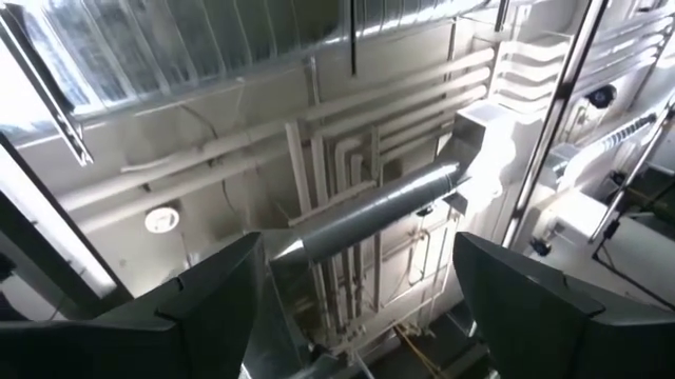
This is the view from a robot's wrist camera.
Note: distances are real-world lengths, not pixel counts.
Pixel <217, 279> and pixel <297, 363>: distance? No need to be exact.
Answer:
My estimate is 11 feet.
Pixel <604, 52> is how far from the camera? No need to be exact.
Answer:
Estimated at 11 feet.
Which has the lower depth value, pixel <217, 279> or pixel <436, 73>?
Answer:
Going with pixel <217, 279>.
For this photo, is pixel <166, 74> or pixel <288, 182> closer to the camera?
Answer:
Pretty sure it's pixel <166, 74>.
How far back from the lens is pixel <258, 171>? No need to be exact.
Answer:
The camera is 7 feet from pixel <258, 171>.
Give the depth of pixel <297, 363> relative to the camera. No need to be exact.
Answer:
About 10 feet.
